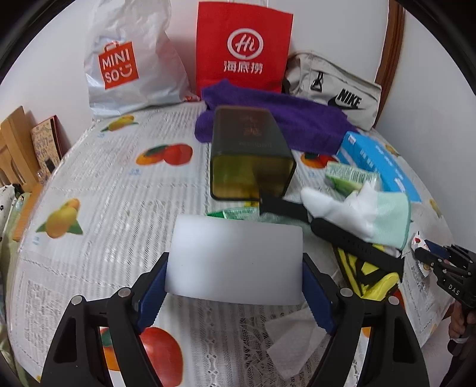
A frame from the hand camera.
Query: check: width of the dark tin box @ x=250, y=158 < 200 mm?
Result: Yes
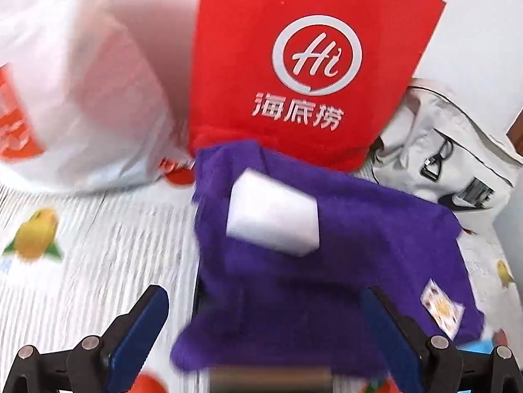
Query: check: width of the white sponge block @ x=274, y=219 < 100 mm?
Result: Yes
